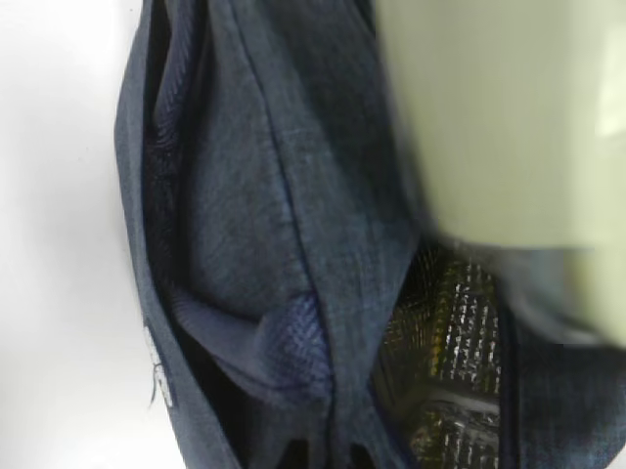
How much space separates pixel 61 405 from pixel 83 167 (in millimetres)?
151

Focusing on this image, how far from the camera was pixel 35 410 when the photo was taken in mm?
288

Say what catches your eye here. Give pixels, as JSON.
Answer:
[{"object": "fabric", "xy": [245, 195]}]

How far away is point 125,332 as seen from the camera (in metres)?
0.31

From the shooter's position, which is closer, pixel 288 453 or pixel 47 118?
pixel 288 453

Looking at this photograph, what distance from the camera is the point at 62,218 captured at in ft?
1.04

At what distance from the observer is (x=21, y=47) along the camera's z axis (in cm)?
33.9

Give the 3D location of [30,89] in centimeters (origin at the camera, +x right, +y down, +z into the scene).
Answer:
(-19.4, -8.9, 33.3)

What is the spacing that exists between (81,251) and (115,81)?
123 millimetres

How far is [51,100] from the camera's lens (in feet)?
1.10

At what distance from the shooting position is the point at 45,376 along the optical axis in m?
0.29

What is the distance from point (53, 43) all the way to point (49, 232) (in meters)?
0.14

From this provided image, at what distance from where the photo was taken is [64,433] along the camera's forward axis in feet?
0.94

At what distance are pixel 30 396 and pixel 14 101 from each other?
19.3cm

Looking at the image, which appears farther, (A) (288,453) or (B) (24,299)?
(B) (24,299)

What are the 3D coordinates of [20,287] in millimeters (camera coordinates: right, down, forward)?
(-182, 43, 302)

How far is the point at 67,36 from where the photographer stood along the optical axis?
0.35 meters
